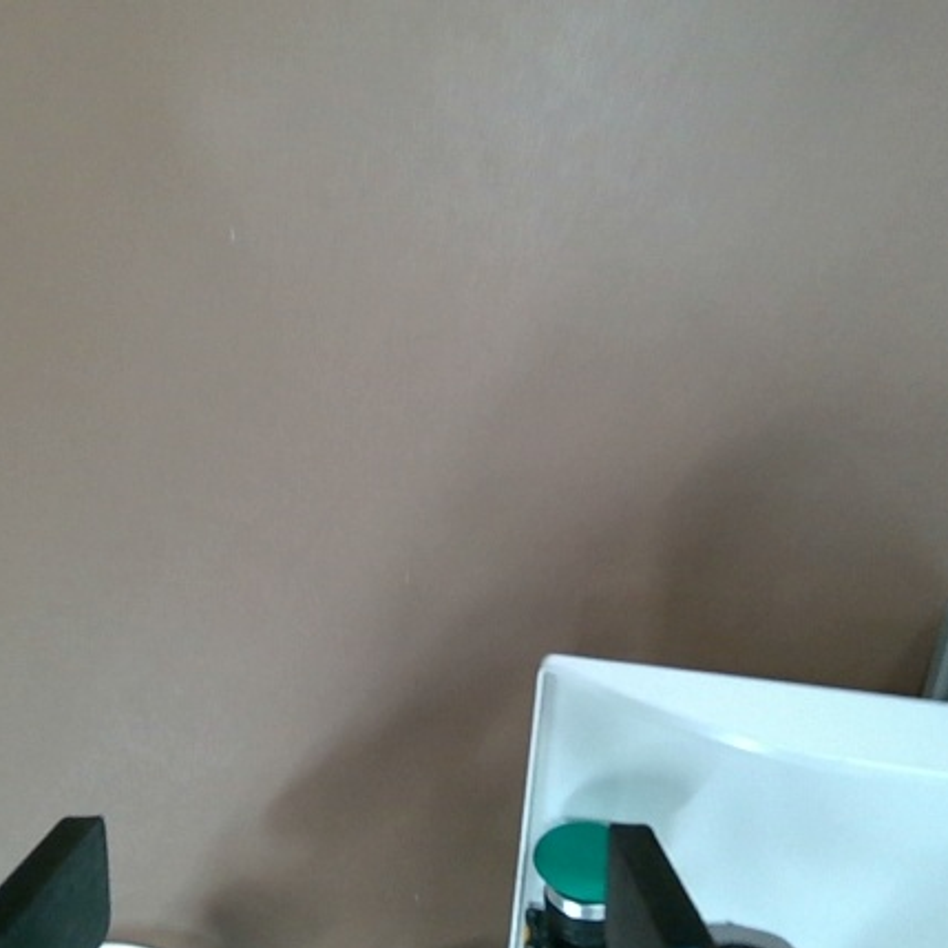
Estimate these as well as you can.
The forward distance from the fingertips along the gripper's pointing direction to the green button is 11 centimetres.
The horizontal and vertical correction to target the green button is 6 centimetres to the right and 6 centimetres down.
